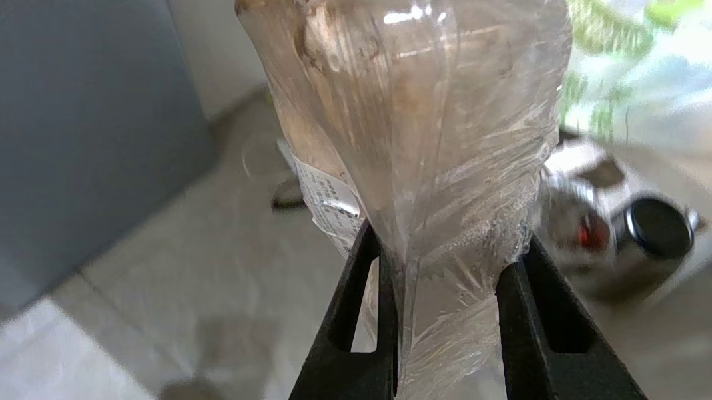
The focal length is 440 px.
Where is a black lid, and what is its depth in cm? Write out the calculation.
Position in the image: (659, 226)
Opposite edges: (633, 201), (686, 254)
Size in pixels = sqrt((686 - 633)^2 + (254 - 201)^2) = 75 px
True size: about 18.3 cm
Depth = focal length * true size / size in pixels = 440 * 18.3 / 75 = 107.4 cm
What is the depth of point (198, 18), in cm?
101.4
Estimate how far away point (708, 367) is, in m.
0.827
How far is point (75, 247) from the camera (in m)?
1.022
